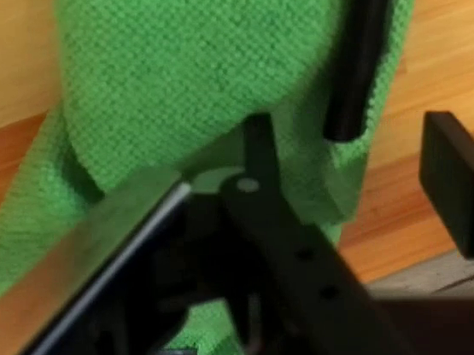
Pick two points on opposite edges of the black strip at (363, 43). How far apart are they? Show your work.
Actual size ~ 1.2 cm
Edges: (340, 38), (383, 49)
Apparent size = sqrt((383 - 340)**2 + (49 - 38)**2) = 44 px
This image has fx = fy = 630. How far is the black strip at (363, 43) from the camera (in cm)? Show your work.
Depth = focal length * actual size / apparent size = 630 * 1.2 / 44 = 17.2 cm
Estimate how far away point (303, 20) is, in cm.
16.6
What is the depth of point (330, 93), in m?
0.177
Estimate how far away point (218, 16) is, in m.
0.160
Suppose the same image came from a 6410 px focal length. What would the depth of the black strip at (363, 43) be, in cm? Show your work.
Depth = focal length * actual size / apparent size = 6410 * 1.2 / 44 = 174.8 cm
